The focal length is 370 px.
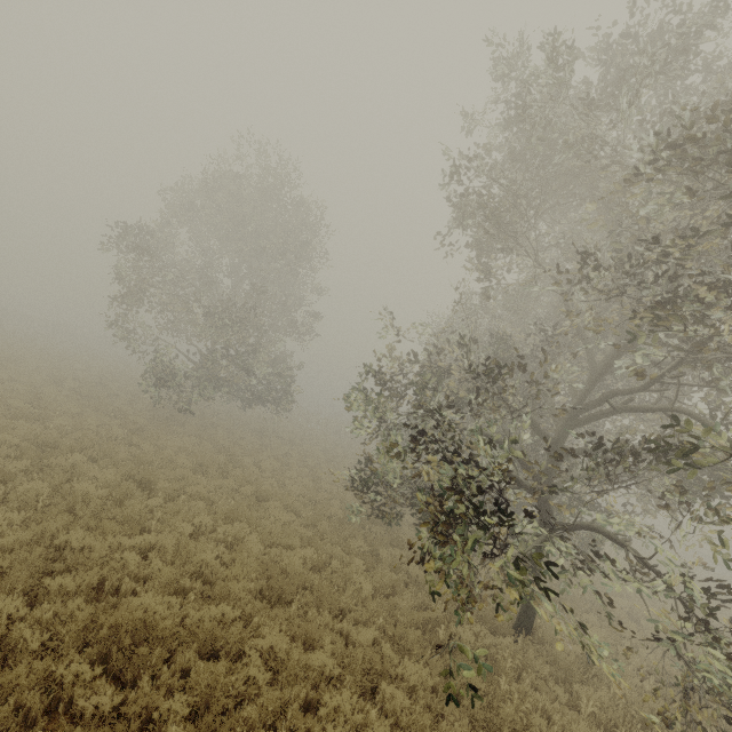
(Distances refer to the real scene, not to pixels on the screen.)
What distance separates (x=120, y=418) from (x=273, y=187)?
14.5m

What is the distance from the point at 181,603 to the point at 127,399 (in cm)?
1755

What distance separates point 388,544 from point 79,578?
8538mm

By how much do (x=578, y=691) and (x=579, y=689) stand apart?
0.16 m

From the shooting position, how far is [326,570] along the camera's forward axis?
30.1 ft

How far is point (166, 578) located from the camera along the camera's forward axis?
6.85 meters

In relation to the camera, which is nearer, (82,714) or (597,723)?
(82,714)

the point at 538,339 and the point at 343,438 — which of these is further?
the point at 343,438

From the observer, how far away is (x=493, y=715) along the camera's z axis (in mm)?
6125

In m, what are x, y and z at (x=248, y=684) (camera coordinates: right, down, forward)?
(-1.75, 4.76, 5.47)

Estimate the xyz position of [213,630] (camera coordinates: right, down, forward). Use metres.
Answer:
(-2.47, 4.28, 5.91)

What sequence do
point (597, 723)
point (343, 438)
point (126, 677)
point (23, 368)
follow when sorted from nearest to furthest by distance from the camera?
point (126, 677)
point (597, 723)
point (23, 368)
point (343, 438)

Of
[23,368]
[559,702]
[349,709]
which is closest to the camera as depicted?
[349,709]

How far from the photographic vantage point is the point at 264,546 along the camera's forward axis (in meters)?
9.95

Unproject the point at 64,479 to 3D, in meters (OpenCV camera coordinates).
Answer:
(-7.99, 3.02, 9.70)

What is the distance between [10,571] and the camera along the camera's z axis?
228 inches

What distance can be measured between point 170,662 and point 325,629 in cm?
252

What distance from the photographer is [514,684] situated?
6.98 m

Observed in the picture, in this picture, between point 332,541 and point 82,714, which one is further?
point 332,541

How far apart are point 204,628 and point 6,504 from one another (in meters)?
6.12

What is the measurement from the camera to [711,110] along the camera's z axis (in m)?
4.45

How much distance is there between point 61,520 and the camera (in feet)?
24.2

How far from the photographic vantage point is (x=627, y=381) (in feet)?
41.7
